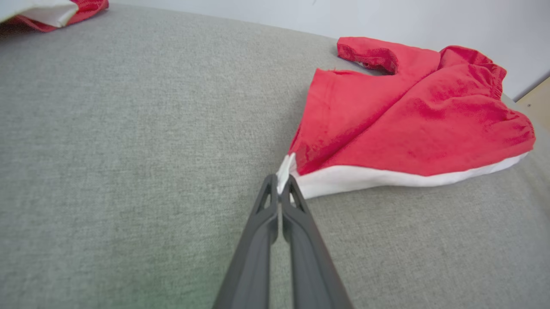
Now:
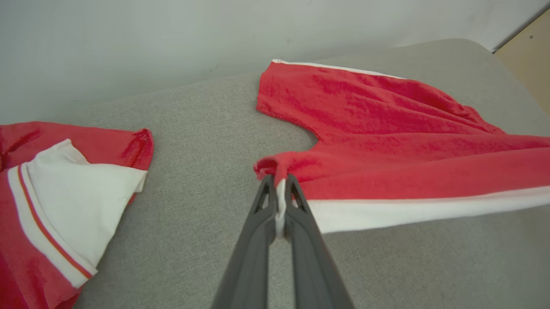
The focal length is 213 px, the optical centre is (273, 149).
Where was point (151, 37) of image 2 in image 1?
out of view
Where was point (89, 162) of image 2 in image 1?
out of view
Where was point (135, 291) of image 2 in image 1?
out of view
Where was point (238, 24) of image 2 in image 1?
out of view
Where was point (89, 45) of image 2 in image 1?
out of view
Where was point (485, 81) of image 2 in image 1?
hidden
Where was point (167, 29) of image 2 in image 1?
out of view
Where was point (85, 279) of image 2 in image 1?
out of view
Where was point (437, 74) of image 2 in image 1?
hidden
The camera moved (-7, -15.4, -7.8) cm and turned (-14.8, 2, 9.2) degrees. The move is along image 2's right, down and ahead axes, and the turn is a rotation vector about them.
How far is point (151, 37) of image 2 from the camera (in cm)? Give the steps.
Same point in image 1: out of view, so can't triangulate
Depth by eye ≈ 36.2 cm
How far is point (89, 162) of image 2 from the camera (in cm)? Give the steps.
Same point in image 1: out of view, so can't triangulate
Depth by eye ≈ 20.4 cm
